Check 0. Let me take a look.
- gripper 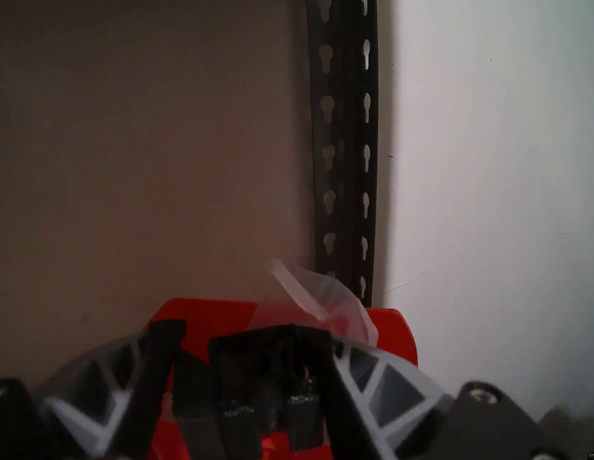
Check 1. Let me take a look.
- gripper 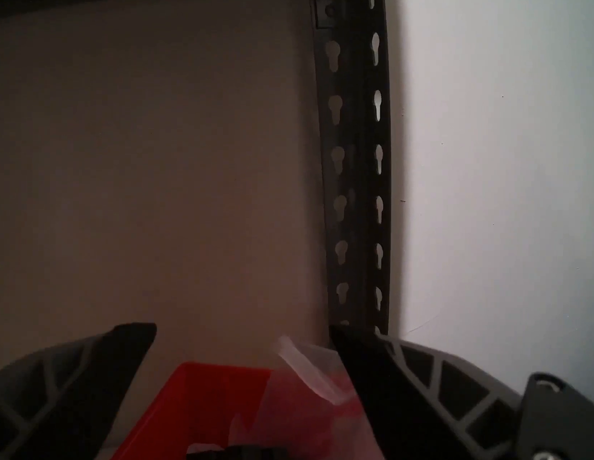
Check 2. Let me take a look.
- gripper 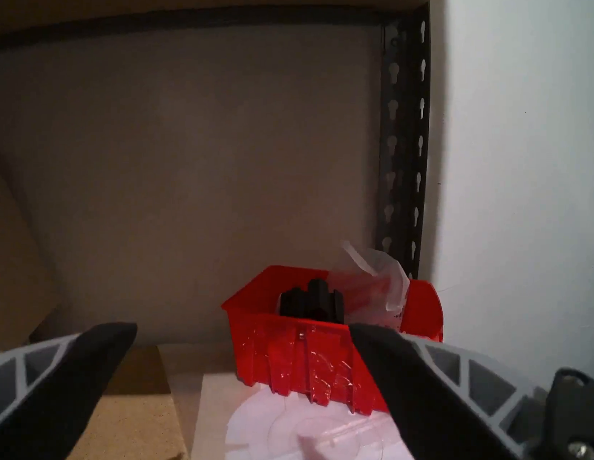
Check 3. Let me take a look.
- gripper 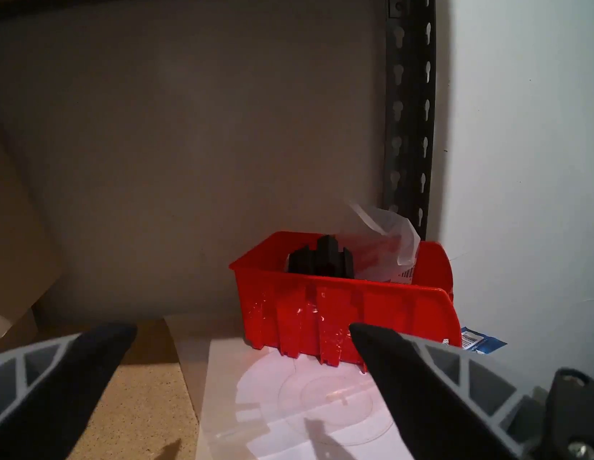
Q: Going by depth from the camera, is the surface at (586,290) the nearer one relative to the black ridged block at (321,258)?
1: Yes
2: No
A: 2
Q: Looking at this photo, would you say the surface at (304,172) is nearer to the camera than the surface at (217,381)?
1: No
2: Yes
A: 1
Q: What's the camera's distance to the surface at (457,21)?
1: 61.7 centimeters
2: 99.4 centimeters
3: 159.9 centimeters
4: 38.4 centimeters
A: 4
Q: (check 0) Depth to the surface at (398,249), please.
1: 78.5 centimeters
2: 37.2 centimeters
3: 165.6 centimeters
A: 2
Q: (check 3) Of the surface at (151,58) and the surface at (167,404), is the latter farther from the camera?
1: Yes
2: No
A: 2
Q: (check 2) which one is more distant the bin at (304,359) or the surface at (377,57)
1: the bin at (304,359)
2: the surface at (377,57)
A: 2
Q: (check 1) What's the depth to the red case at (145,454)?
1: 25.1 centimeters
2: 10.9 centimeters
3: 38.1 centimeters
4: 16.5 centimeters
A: 4
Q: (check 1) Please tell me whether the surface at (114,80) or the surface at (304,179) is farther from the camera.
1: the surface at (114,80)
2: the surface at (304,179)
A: 2
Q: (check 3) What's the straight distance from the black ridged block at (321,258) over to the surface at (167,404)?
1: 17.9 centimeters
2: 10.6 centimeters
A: 1
